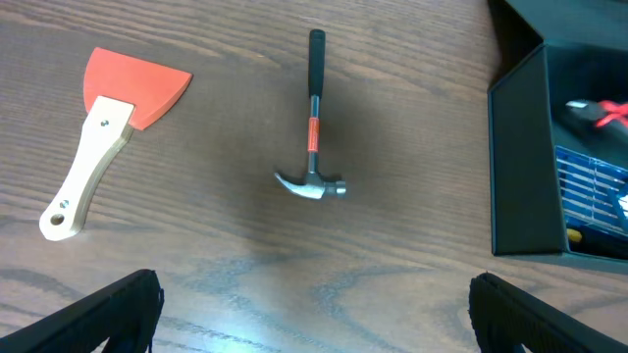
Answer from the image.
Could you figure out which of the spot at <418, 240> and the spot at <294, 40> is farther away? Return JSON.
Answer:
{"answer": "spot at <294, 40>"}
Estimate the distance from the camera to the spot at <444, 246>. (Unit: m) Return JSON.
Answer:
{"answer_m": 0.296}
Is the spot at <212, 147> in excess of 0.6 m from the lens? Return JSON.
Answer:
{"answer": false}
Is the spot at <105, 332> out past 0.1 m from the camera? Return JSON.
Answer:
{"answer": false}
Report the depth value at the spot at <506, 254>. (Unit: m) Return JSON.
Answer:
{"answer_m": 0.283}
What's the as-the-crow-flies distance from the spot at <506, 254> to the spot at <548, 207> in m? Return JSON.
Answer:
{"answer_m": 0.061}
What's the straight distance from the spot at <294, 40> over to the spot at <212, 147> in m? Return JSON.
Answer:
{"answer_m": 0.146}
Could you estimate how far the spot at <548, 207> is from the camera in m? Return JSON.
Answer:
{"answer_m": 0.244}
